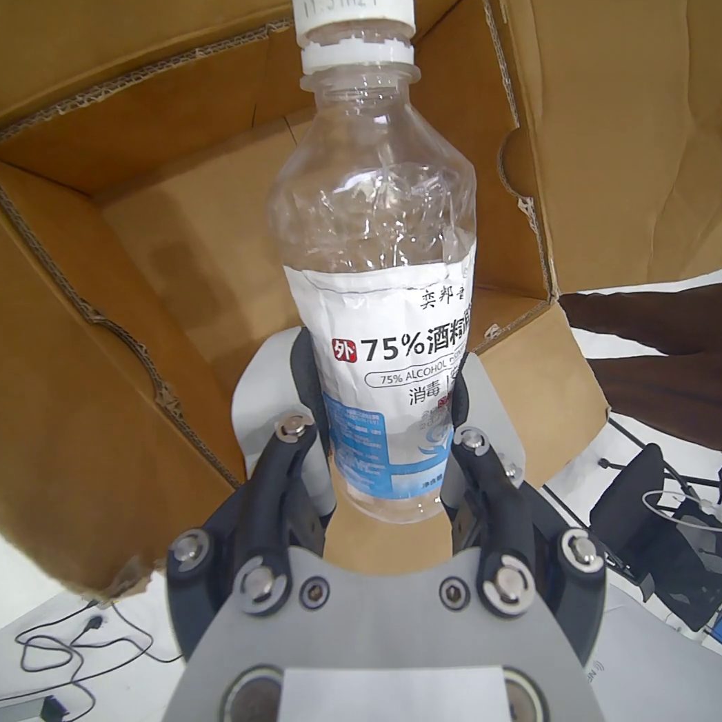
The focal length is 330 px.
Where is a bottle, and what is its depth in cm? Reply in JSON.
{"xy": [379, 268], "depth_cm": 8.7}
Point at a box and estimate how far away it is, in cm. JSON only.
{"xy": [164, 221], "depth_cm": 28.0}
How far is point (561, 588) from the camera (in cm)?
6.4
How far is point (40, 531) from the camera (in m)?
0.074
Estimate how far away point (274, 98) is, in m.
0.237
